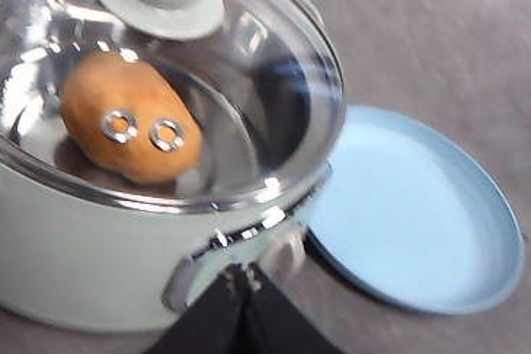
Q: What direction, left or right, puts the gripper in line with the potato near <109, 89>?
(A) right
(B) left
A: B
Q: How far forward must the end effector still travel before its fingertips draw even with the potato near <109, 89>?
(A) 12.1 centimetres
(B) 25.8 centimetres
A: B
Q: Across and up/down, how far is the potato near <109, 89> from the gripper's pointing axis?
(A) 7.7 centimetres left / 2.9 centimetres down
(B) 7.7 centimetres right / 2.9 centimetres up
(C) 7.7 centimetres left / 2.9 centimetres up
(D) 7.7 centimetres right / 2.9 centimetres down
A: A
